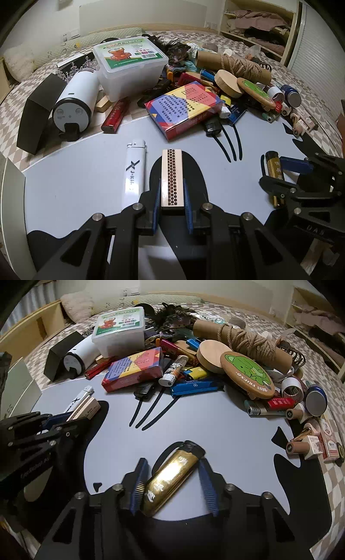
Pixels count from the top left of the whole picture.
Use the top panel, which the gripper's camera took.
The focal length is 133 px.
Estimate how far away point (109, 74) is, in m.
0.13
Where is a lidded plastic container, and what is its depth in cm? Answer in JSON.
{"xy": [128, 64], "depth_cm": 14.2}
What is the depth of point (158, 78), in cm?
20.2
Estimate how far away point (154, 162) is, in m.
0.14
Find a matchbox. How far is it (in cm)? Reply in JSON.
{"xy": [173, 178], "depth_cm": 10.9}
